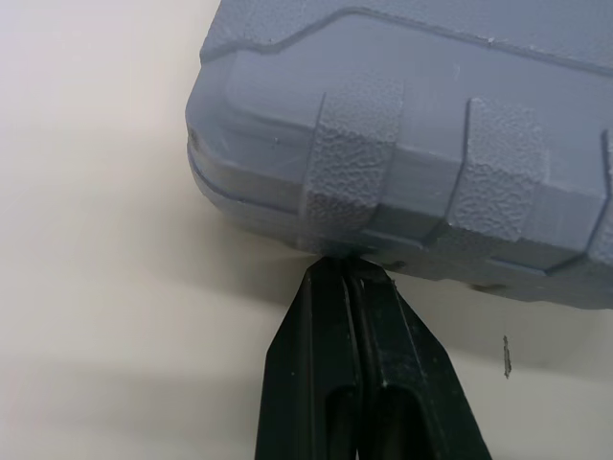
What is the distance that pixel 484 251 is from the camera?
6.6 cm

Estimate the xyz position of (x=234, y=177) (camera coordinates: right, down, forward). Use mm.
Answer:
(-13, -9, 65)

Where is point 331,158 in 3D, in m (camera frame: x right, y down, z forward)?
(0.003, -0.011, 0.059)

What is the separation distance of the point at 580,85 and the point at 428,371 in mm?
55

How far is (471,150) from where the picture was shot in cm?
5.8

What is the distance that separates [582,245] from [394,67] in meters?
0.042

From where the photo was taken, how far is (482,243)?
0.064 meters

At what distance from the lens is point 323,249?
3.27 inches

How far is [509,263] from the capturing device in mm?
68

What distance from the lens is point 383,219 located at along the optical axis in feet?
0.209

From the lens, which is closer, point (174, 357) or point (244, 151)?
point (244, 151)

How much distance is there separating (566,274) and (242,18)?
2.84 inches

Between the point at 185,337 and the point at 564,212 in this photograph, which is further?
the point at 185,337

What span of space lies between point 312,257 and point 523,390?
62 millimetres

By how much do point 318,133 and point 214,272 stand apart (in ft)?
0.170

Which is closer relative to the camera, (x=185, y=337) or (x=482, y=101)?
(x=482, y=101)

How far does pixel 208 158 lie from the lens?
6.3 centimetres

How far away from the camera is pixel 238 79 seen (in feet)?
0.193

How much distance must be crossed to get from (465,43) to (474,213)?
30mm

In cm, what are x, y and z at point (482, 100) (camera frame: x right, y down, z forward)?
(2.8, -2.1, 6.1)

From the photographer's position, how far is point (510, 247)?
0.208 ft
